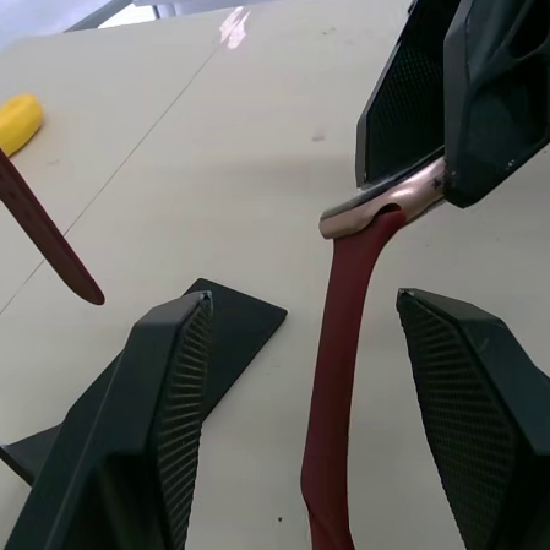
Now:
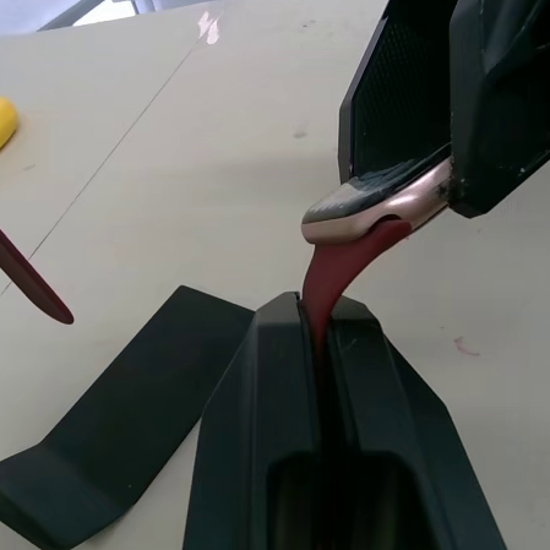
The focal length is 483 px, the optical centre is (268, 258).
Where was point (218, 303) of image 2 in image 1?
[237, 295]
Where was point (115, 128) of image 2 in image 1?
[138, 126]
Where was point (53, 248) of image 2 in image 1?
[77, 239]
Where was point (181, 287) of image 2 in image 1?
[200, 279]
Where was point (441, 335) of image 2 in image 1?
hidden
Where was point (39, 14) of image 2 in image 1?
[64, 15]
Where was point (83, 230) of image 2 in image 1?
[106, 224]
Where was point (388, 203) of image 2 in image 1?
moved
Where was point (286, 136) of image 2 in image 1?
[305, 139]
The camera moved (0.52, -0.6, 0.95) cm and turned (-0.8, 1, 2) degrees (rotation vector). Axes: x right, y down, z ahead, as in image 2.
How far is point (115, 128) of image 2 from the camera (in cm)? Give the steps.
Same point in image 1: (138, 126)
Lens distortion: small
Without the rotation = (138, 126) rotated by (0.8, -1, -2) degrees = (124, 123)
Shift in x = 124 − 115 = 9 px, too small to triangulate
Depth by eye ≈ 43.2 cm
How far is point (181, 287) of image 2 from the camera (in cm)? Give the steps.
Same point in image 1: (200, 279)
Lens distortion: small
Without the rotation = (200, 279) rotated by (0.8, -1, -2) degrees = (192, 275)
Shift in y = 275 − 287 = -12 px
Pixels from centre = 275 − 258 = 17 px
Depth = (focal length × move down − pixels from centre × move ahead) / shift = (483 × (-0.6) − 17 × 0.95) / (-12) = (-289.8 − 16.15) / (-12) = -305.95 / (-12) = 25.5 cm
